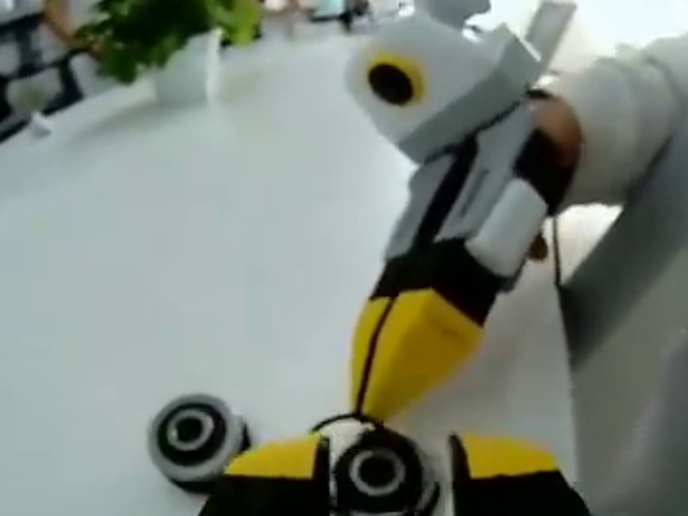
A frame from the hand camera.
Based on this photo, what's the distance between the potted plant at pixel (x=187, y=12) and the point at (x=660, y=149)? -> About 0.703 m.
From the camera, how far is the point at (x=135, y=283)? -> About 0.262 m.
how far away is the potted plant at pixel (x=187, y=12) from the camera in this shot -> About 0.574 m.
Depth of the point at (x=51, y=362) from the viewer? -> About 0.201 m.
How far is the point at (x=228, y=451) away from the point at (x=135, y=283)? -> About 0.167 m.
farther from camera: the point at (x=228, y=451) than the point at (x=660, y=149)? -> Nope.
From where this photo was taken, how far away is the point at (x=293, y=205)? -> About 0.334 m.
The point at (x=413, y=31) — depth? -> About 0.148 m.
